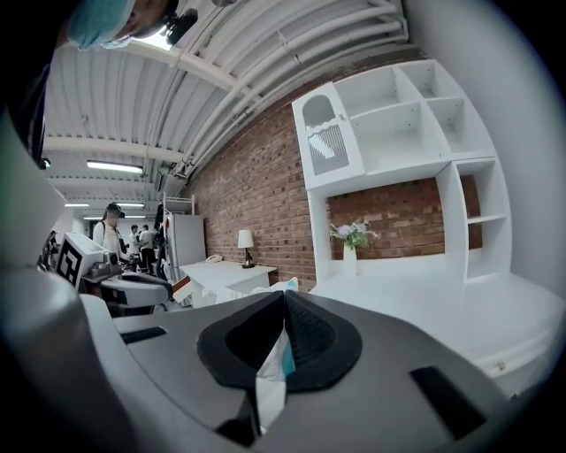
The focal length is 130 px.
The spot at [234, 174] appears at a camera distance of 1.6 m.
The distance from the camera to the spot at [214, 213] is 2.0 m.
Ranking the spot at [200, 216] and the spot at [287, 183] by depth, the farther comes out as the spot at [200, 216].
